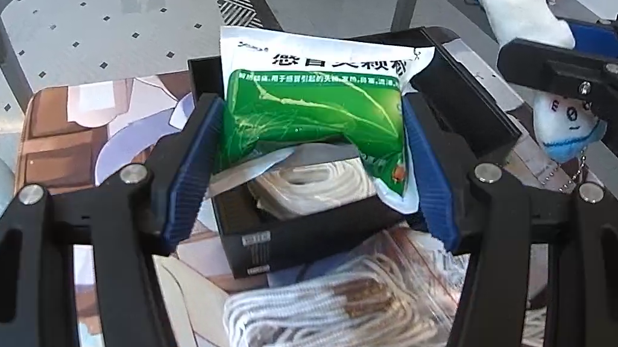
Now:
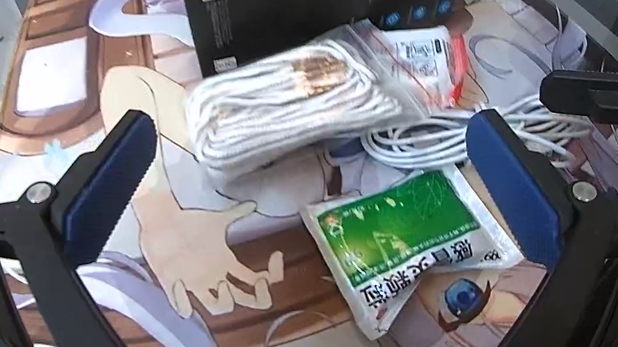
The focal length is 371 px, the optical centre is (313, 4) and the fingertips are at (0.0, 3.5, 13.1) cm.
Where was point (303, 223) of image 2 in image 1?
out of view
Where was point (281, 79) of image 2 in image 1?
[322, 303]
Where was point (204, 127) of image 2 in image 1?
out of view
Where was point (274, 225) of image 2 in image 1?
out of view
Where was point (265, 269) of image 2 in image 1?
out of view
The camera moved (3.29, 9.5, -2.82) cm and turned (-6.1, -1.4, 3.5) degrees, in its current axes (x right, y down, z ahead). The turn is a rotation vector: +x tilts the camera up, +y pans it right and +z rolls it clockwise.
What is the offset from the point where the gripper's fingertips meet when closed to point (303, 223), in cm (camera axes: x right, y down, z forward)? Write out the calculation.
Same point in image 1: out of view, so can't triangulate
Depth ≈ 14.7 cm
Right of the camera ≈ -0.4 cm
Down from the camera ≈ 9.9 cm
Offset = (right, down, depth) - fingertips = (-0.4, 9.9, 14.7) - (0.0, 3.5, 13.1) = (-0.4, 6.4, 1.6) cm
Between the fingers? no
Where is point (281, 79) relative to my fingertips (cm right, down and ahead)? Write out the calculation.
Same point in image 1: (322, 303)
Lens distortion: too large to triangulate
Depth ≈ 18.4 cm
Right of the camera = (x - centre x) × depth / focal length = (281 - 313) × 18.4 / 371 = -1.6 cm
Down from the camera = (y - centre y) × depth / focal length = (79 - 4) × 18.4 / 371 = 3.7 cm
Offset = (right, down, depth) - fingertips = (-1.6, 3.7, 18.4) - (0.0, 3.5, 13.1) = (-1.6, 0.2, 5.3) cm
Between the fingers? no
